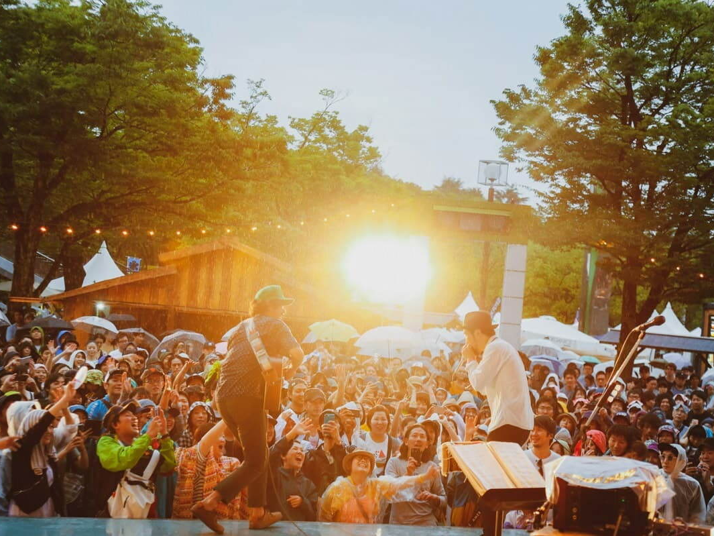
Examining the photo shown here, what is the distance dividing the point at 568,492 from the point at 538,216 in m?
19.4

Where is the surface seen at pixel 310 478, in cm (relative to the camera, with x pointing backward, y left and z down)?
(-767, 45, 207)

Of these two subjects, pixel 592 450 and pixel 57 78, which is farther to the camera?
pixel 57 78

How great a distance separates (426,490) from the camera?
7.42m

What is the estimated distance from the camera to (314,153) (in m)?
42.7

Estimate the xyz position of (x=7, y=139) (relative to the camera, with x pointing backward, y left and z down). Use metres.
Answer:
(-22.24, 9.93, -3.66)

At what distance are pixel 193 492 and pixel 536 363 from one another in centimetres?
1257

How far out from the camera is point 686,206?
20970mm

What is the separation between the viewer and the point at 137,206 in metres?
25.7

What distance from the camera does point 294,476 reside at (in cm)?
731

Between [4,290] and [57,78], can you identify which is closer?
[57,78]

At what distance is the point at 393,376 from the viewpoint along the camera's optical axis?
16043 mm

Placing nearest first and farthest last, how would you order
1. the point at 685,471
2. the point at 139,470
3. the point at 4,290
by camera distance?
the point at 139,470
the point at 685,471
the point at 4,290

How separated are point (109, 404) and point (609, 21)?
18.3m

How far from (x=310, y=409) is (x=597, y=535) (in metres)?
4.87

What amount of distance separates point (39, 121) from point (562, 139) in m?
15.0

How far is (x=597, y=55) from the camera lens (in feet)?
72.5

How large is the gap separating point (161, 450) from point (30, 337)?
1180 centimetres

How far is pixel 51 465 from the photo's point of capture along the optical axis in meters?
6.35

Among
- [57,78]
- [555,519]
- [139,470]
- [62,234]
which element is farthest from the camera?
[62,234]

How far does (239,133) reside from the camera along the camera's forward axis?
26177mm

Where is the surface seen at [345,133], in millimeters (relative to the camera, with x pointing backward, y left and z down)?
(-47160, 687, -8143)
